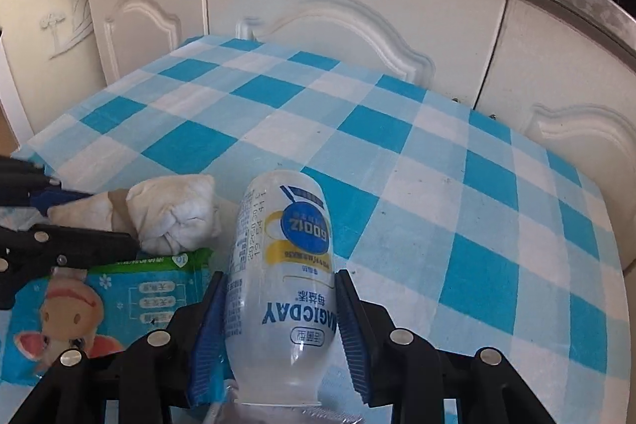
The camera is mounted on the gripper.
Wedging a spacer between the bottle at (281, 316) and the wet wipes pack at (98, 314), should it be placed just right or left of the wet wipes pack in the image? Right
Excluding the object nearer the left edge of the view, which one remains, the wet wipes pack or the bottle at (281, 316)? The bottle
